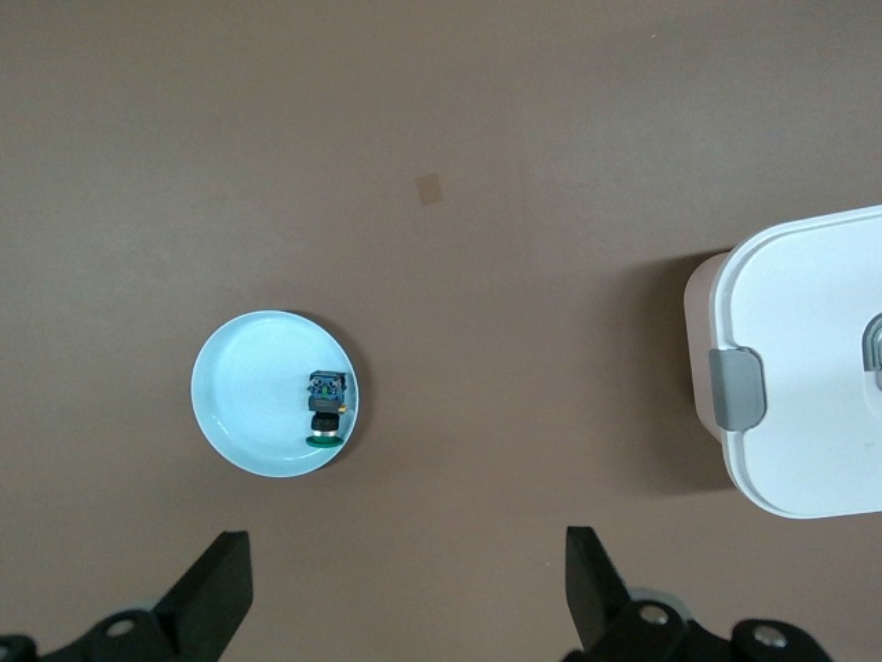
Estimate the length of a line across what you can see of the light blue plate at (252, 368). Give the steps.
Actual size ≈ 18.4 cm
Edge pixels: (274, 311), (274, 476)
Apparent size = 476 - 311 = 165 px
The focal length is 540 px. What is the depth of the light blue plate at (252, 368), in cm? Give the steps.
Distance = focal length × actual size / apparent size = 540 × 18.4 / 165 = 60.2 cm
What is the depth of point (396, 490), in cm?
60.3
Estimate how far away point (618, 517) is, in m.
0.591
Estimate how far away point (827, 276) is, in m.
0.391
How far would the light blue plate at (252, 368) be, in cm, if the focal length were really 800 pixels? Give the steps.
Distance = focal length × actual size / apparent size = 800 × 18.4 / 165 = 89.2 cm
